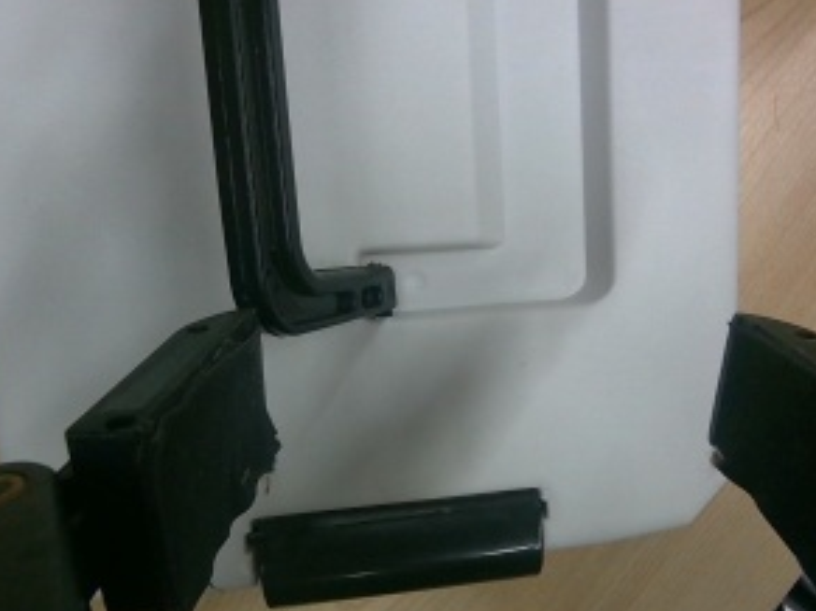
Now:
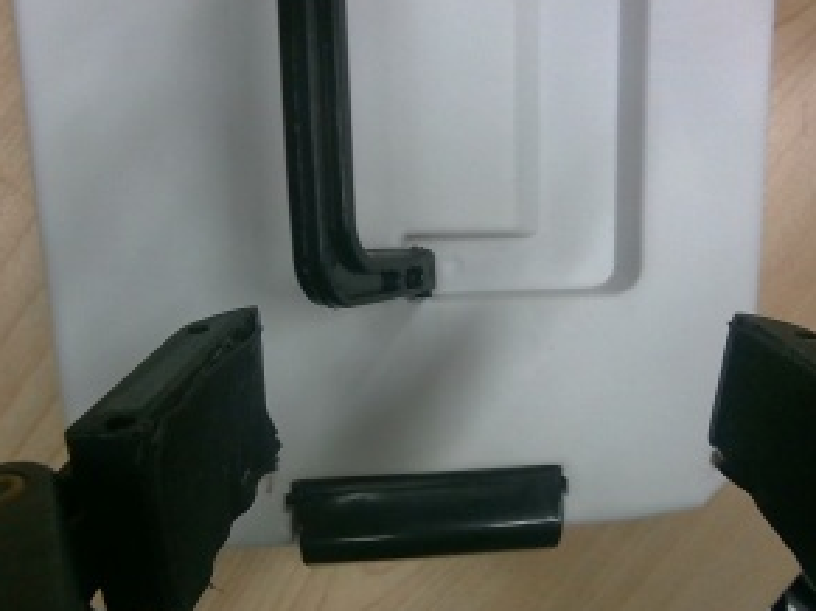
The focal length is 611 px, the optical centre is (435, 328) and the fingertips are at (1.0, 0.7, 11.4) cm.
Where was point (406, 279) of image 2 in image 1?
[362, 299]
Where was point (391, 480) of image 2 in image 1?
[358, 514]
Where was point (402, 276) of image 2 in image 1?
[357, 296]
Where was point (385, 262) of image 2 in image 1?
[339, 281]
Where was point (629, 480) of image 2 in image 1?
[612, 501]
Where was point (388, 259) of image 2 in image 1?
[342, 278]
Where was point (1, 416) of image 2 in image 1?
out of view
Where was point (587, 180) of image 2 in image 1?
[552, 186]
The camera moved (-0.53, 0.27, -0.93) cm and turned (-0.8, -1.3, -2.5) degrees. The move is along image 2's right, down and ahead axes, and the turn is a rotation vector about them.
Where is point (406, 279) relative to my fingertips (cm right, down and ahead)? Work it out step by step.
Match in image 1: (362, 299)
Lens distortion: small
With the camera's turn undone = (362, 299) rotated by (0.8, 1.3, 2.5) degrees = (377, 288)
Parallax in x = 377 − 406 = -29 px
Pixels from centre = 377 − 435 = -58 px
Depth = (focal length × move right − pixels from centre × move ahead) ÷ parallax = (611 × (-0.53) − (-58) × (-0.93)) ÷ (-29) = (-323.83 − 53.94) ÷ (-29) = -377.77 ÷ (-29) = 13.0 cm
Right of the camera = (x − centre x) × depth ÷ focal length = (406 − 435) × 13.0 ÷ 611 = -0.6 cm
Down from the camera = (y − centre y) × depth ÷ focal length = (279 − 328) × 13.0 ÷ 611 = -1.0 cm
From the fingertips = (right, down, depth) − fingertips = (-0.6, -1.0, 13.0) − (1.0, 0.7, 11.4) = (-1.6, -1.7, 1.6) cm
Between the fingers? no
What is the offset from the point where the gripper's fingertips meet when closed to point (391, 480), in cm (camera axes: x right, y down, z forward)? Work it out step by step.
Match in image 1: (358, 514)
Lens distortion: small
With the camera's turn undone = (358, 514) rotated by (0.8, 1.3, 2.5) degrees = (365, 501)
Parallax in x = 365 − 391 = -26 px
Pixels from centre = 365 − 435 = -70 px
Depth = (focal length × move right − pixels from centre × move ahead) ÷ parallax = (611 × (-0.53) − (-70) × (-0.93)) ÷ (-26) = (-323.83 − 65.1) ÷ (-26) = -388.93 ÷ (-26) = 15.0 cm
Right of the camera = (x − centre x) × depth ÷ focal length = (391 − 435) × 15.0 ÷ 611 = -1.1 cm
Down from the camera = (y − centre y) × depth ÷ focal length = (480 − 328) × 15.0 ÷ 611 = 3.7 cm
From the fingertips = (right, down, depth) − fingertips = (-1.1, 3.7, 15.0) − (1.0, 0.7, 11.4) = (-2.1, 3.0, 3.6) cm
Between the fingers? no
